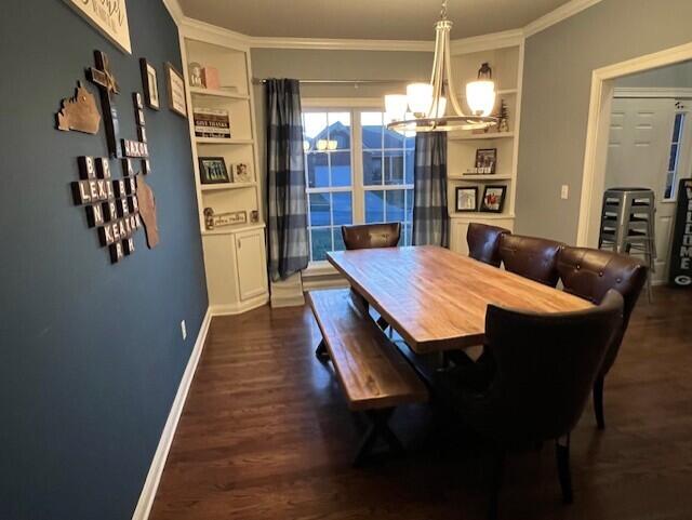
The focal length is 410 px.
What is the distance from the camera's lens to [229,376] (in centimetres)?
280

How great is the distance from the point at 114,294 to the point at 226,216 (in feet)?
8.78

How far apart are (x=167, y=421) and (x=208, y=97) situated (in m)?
2.99

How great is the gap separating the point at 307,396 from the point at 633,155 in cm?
414

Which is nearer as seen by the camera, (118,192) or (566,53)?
(118,192)

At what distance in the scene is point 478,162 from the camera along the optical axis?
15.0 feet

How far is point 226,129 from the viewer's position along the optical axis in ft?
13.0

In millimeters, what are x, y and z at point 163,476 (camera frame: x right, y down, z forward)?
(-844, 1002, 1899)

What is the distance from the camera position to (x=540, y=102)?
385 cm

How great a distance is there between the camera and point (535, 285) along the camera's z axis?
212 cm

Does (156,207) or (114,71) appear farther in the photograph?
(156,207)

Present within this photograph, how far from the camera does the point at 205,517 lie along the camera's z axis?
167 cm

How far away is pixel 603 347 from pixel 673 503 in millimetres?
889

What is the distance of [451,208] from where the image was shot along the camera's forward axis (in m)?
4.71

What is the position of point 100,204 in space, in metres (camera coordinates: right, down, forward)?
(-0.87, -0.20, 1.45)

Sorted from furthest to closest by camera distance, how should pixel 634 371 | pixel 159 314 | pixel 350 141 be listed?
pixel 350 141
pixel 634 371
pixel 159 314

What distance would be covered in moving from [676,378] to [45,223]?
3.36m

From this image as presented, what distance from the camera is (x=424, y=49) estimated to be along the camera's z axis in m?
4.27

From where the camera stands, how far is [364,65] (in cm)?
423

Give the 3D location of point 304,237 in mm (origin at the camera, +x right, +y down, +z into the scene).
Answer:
(-434, -236, 4270)

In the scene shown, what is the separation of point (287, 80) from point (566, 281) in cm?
306

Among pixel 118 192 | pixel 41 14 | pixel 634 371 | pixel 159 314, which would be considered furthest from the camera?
pixel 634 371

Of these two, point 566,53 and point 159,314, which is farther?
point 566,53
